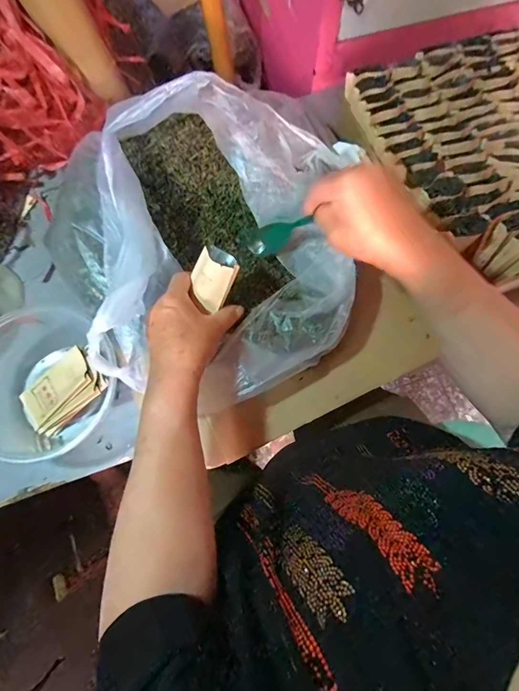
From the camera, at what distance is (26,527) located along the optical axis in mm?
594

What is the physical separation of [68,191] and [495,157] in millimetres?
521

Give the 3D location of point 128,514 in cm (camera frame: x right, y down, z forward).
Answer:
(-10.0, 12.9, 28.2)

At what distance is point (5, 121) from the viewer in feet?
1.484

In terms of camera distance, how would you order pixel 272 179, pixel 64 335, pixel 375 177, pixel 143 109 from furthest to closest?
1. pixel 64 335
2. pixel 272 179
3. pixel 143 109
4. pixel 375 177

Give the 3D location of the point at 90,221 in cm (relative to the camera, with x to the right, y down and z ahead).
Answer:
(-19.6, -14.4, 43.0)

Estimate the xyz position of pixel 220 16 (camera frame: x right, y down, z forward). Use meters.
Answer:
(-0.065, -0.548, 0.616)

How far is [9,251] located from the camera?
0.516 meters

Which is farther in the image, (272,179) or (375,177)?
(272,179)

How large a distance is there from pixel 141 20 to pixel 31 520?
1.004 m

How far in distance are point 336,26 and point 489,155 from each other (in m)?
0.301

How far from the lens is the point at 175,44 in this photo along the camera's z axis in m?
0.775

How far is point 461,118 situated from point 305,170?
0.740 feet

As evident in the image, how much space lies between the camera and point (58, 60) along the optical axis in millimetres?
482

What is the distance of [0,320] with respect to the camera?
47.1 cm

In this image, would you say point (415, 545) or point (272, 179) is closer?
point (415, 545)

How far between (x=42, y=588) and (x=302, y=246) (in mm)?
656

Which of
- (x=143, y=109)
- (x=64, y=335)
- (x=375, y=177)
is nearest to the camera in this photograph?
(x=375, y=177)

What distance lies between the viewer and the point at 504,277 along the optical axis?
429 mm

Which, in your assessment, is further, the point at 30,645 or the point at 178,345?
the point at 30,645

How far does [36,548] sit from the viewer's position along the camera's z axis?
0.601 meters

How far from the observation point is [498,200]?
0.429 m

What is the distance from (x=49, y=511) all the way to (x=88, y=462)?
300 mm
